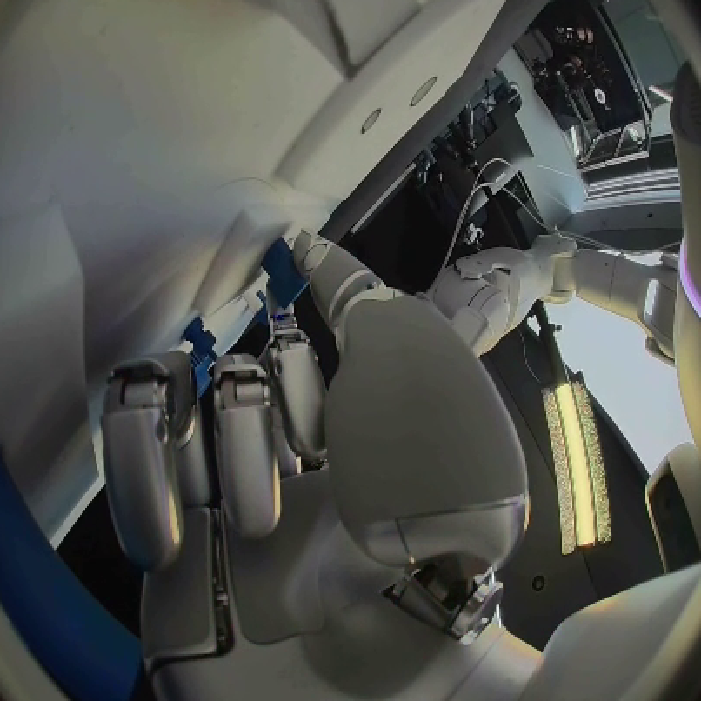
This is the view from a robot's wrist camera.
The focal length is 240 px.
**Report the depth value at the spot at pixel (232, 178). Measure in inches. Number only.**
2.4

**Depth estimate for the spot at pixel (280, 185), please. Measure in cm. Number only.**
9.2

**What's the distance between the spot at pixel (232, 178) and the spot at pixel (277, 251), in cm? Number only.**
6.4

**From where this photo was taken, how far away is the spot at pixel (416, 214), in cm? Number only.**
220.4

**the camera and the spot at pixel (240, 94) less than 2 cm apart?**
No.

